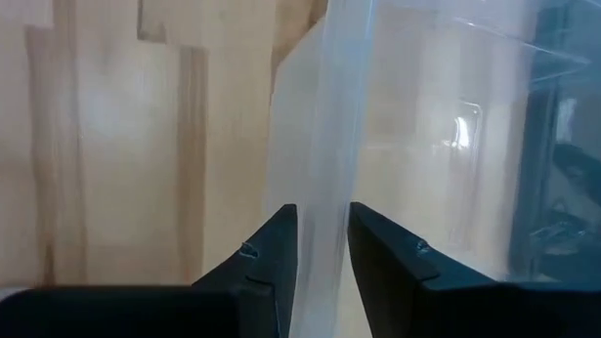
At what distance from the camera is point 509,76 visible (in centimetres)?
31.1

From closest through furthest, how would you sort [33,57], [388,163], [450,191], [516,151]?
1. [33,57]
2. [388,163]
3. [450,191]
4. [516,151]

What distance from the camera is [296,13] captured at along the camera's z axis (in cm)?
23.1

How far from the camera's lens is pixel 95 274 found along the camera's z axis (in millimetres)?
205

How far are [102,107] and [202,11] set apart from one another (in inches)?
3.53

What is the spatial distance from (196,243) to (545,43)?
0.38 metres

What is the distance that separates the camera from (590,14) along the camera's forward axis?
32.2 centimetres

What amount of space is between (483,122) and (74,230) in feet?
1.14

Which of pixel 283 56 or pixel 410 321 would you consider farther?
pixel 283 56

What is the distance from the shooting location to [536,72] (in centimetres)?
32.0

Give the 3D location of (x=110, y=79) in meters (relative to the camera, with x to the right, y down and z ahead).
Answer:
(-0.117, -0.055, 0.195)

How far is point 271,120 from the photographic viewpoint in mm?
233

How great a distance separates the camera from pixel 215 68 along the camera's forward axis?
216 millimetres

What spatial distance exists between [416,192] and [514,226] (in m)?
0.14

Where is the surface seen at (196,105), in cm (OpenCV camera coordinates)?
(-7.0, -4.3, 21.4)

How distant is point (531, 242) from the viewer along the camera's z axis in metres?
0.35

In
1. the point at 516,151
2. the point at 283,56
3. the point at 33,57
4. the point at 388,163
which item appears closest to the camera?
the point at 33,57

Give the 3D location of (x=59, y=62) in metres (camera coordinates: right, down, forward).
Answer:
(-0.142, -0.063, 0.184)

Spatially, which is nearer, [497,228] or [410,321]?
[410,321]

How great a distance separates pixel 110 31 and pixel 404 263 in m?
0.21

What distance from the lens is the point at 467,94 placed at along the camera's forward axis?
29.6 centimetres

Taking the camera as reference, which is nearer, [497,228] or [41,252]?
[41,252]

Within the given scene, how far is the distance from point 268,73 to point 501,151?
0.25 m
